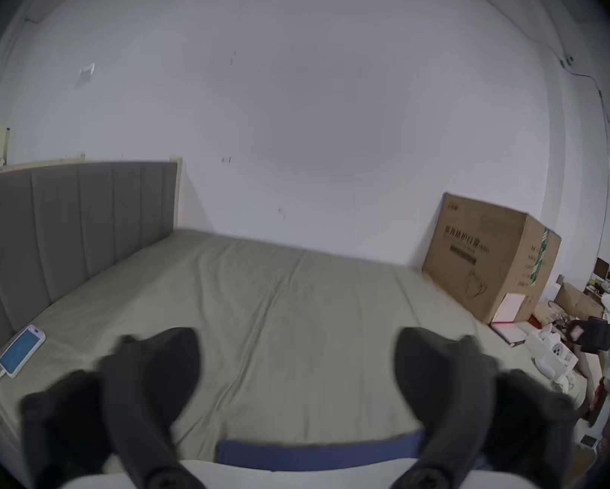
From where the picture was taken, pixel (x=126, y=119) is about 84.9 cm away.
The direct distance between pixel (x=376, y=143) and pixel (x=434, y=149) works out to 38.6 cm.
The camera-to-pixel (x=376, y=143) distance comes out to 100.9 cm.
